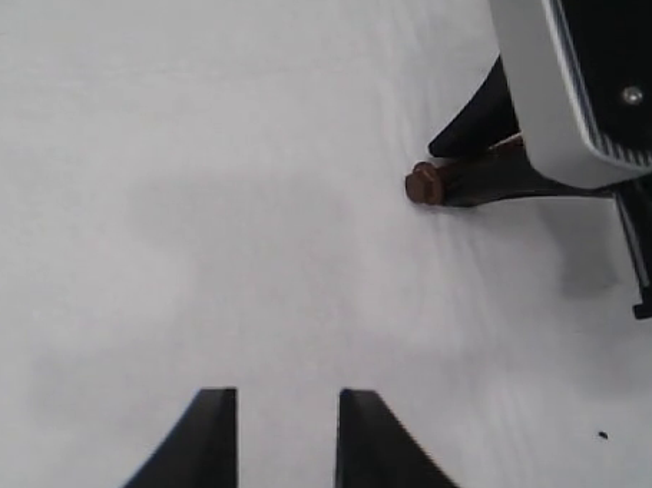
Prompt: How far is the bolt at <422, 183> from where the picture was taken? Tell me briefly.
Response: Maybe 0.330 m.

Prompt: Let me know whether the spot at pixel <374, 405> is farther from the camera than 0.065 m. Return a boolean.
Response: true

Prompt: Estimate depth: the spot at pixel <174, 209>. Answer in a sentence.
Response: The camera is 0.321 m from the spot at pixel <174, 209>.

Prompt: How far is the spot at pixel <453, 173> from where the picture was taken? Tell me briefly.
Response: 0.315 m from the camera.

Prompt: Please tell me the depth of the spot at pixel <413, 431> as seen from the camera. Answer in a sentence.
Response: I'd say 0.297 m.

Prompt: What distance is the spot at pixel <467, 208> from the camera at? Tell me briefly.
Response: Maybe 0.347 m.

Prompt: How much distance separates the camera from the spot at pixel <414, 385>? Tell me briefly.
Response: Somewhere near 0.305 m.

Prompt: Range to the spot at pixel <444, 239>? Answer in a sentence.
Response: The spot at pixel <444, 239> sits about 0.337 m away.

